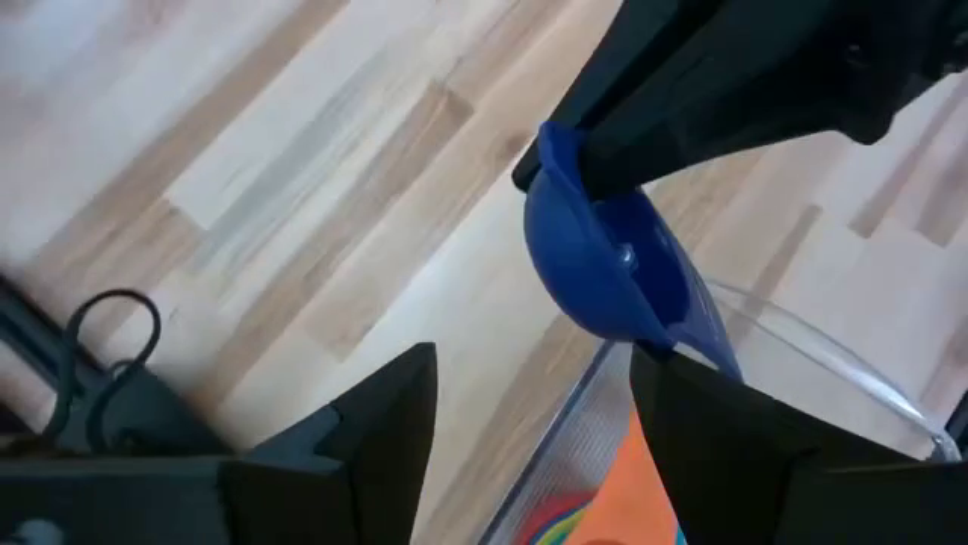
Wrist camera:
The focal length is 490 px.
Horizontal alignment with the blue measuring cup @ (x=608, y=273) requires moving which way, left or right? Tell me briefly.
Confirmed: right.
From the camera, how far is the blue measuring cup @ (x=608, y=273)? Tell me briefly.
That's 9.7 cm.
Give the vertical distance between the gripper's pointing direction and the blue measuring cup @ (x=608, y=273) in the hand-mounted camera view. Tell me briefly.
It's 2.3 cm up.
